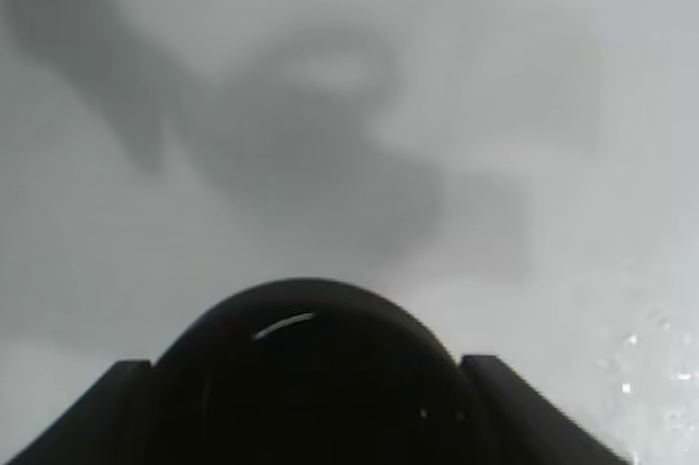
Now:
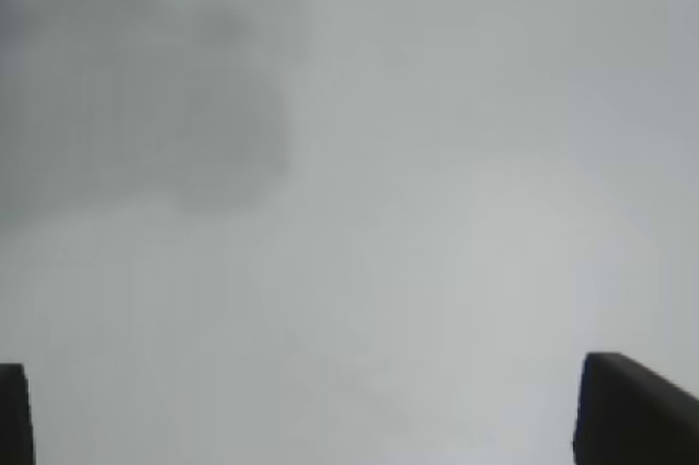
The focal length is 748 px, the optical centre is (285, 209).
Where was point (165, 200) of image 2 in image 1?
out of view
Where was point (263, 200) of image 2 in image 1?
out of view
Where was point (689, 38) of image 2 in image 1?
out of view
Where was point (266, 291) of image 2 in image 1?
out of view
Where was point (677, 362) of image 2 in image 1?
out of view
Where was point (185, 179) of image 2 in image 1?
out of view
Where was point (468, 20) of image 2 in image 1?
out of view
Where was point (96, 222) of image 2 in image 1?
out of view
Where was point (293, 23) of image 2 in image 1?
out of view
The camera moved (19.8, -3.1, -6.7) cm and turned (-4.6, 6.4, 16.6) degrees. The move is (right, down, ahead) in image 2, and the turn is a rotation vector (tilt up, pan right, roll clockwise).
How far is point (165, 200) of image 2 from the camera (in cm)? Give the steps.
Same point in image 1: out of view, so can't triangulate
Depth ≈ 26.8 cm
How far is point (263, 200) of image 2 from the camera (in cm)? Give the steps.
Same point in image 1: out of view, so can't triangulate
Depth ≈ 26.9 cm
